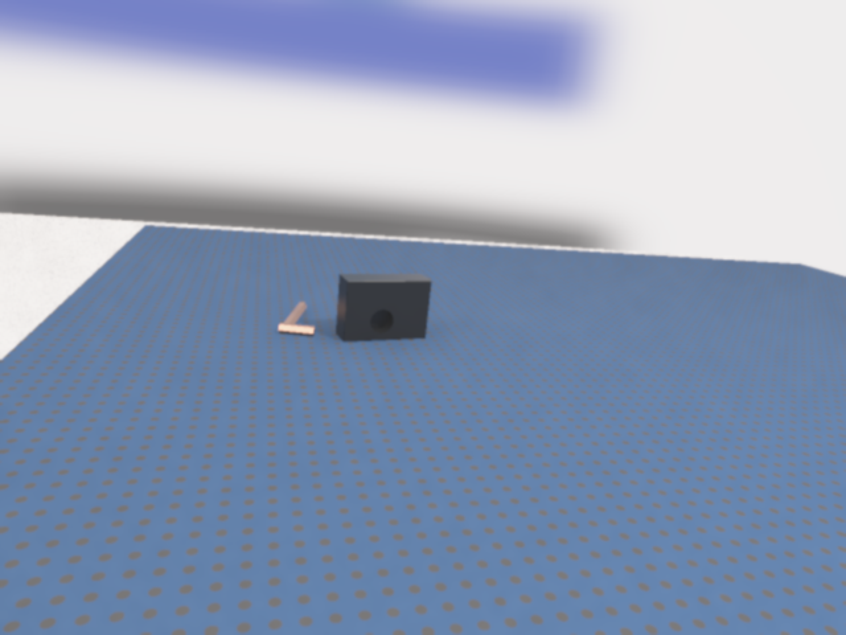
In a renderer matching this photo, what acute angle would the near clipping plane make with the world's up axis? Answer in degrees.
17
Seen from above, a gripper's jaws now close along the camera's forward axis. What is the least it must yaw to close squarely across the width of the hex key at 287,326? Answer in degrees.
89
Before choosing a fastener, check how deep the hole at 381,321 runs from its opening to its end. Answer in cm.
1
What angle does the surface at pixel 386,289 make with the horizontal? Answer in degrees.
90
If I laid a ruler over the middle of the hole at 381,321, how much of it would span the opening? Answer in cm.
2
